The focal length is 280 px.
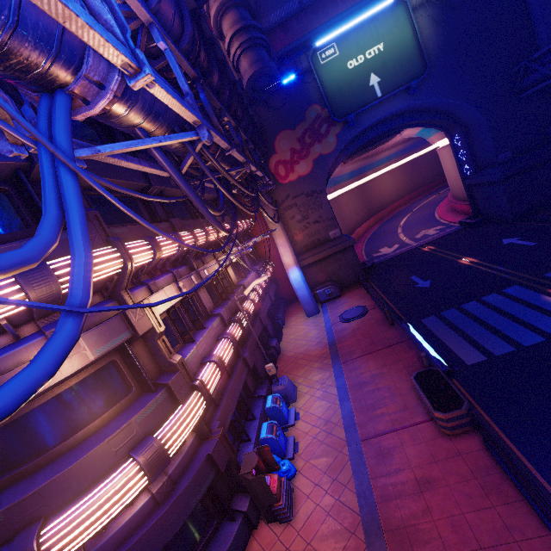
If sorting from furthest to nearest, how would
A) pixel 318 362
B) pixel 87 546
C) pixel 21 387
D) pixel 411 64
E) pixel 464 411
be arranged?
pixel 411 64, pixel 318 362, pixel 464 411, pixel 87 546, pixel 21 387

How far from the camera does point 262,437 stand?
33.6ft

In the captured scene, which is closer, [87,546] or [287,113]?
[87,546]

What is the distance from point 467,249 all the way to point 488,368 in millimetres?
14311

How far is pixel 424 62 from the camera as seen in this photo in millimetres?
20406

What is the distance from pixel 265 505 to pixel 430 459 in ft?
16.4

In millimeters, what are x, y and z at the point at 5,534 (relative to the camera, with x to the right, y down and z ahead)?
(-5350, 5128, 5461)

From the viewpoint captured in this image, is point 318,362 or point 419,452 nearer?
point 419,452

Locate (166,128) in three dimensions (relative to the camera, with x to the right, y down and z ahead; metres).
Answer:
(-2.38, -3.21, 6.02)

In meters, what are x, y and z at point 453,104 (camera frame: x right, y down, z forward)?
(14.17, -13.62, 21.95)

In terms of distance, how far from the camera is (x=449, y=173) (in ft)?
104

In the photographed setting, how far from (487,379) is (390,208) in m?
50.4

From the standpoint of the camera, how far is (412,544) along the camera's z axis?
21.2 feet

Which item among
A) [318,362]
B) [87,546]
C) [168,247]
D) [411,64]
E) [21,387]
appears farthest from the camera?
[411,64]

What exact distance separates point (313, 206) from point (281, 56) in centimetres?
1334

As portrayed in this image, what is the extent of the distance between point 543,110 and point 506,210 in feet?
24.6

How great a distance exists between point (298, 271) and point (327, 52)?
16764 mm

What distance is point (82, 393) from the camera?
663 centimetres

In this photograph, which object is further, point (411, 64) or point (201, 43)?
point (411, 64)

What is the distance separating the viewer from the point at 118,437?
634 cm

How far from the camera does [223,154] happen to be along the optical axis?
32.2 ft

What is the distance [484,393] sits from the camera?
9469 mm

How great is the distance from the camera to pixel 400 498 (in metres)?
7.45
